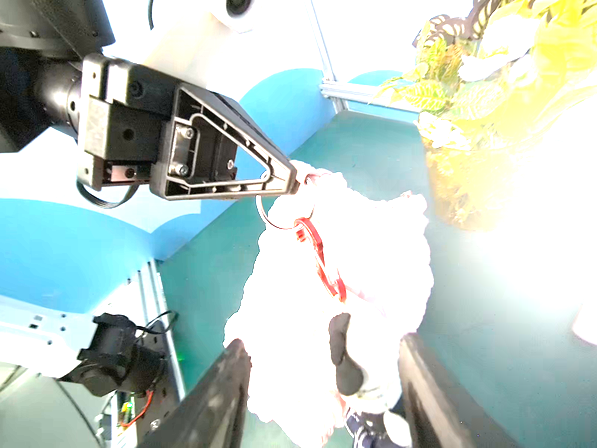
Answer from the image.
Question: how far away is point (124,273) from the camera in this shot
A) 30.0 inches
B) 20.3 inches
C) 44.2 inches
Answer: A

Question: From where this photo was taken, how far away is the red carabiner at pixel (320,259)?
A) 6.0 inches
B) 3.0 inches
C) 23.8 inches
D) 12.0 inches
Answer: A

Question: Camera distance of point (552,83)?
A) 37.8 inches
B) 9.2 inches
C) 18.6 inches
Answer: B

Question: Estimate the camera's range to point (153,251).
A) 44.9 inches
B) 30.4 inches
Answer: B

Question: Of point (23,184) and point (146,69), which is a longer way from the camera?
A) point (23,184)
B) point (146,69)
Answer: A

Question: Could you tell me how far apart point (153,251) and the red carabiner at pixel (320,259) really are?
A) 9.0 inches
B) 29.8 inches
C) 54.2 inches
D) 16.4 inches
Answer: B

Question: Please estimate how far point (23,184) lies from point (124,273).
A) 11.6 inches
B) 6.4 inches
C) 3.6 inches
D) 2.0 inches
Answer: A

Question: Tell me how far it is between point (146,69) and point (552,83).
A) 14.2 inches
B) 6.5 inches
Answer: A

